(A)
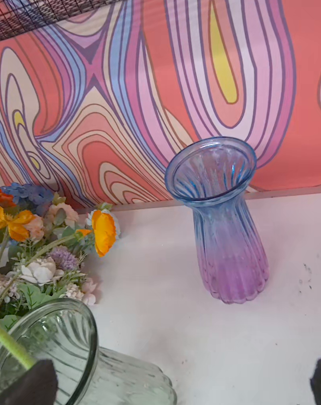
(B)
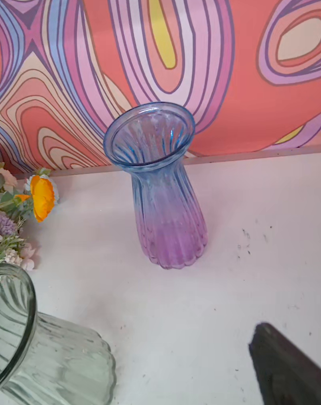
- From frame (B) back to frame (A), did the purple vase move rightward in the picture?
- Yes.
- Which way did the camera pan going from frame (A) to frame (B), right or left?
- Right.
